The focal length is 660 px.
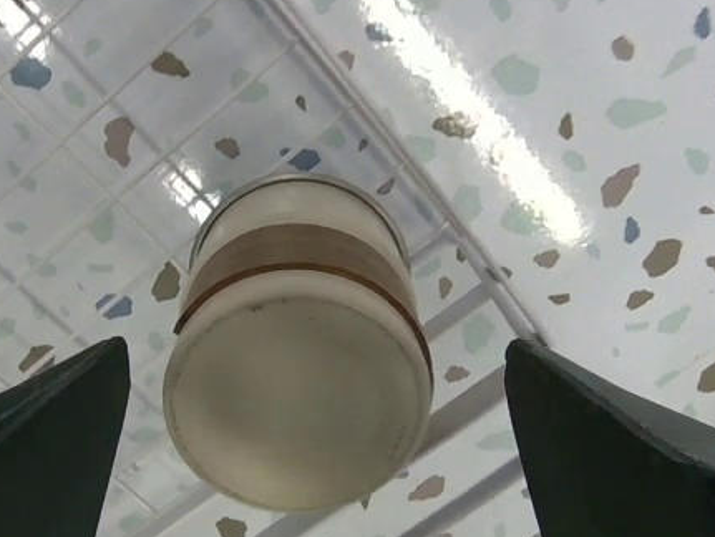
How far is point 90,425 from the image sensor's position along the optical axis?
12.2 cm

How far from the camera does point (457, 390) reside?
30.7 cm

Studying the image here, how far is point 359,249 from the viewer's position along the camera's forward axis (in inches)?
6.76

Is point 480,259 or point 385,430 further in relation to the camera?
point 480,259

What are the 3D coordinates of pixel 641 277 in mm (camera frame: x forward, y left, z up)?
(295, -125, -4)

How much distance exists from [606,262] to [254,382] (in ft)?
0.644

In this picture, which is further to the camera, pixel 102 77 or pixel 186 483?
pixel 186 483

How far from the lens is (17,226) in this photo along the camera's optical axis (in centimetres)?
26.2

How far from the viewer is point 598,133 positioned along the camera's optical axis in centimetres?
27.1

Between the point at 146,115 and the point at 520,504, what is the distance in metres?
0.258

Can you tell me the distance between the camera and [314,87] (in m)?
0.254

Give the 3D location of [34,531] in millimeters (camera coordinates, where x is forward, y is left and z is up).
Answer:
(98, 50, -41)

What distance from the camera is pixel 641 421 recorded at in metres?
0.096

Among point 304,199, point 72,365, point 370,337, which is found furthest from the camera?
point 304,199

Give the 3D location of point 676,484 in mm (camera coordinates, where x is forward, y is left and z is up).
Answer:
(80, -38, -26)

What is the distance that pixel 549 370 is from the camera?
0.123 metres

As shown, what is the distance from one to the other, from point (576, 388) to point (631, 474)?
0.021m

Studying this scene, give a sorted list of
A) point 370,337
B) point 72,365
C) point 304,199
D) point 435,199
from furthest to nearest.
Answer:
point 435,199 → point 304,199 → point 370,337 → point 72,365

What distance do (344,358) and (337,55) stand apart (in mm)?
145

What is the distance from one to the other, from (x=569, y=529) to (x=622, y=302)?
8.11 inches

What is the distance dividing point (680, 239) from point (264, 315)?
21.9 centimetres

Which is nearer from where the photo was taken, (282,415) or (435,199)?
(282,415)

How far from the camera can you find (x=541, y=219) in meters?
0.282
